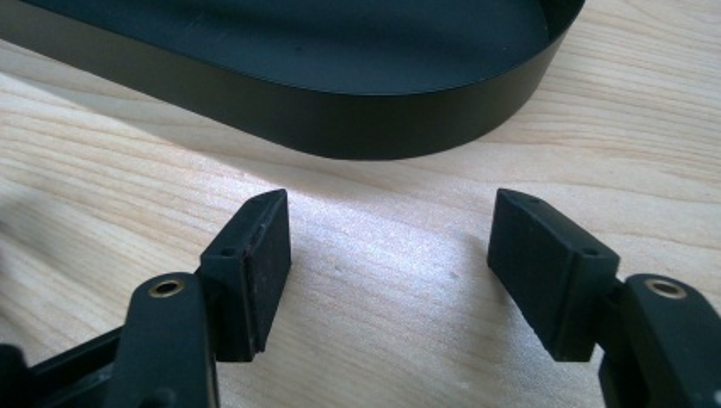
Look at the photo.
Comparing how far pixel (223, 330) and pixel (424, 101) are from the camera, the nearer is pixel (223, 330).
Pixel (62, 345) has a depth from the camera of 0.096 m.
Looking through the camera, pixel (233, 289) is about 0.066 m away.
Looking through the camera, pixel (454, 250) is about 0.109 m away.
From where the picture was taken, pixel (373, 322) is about 0.099 m away.
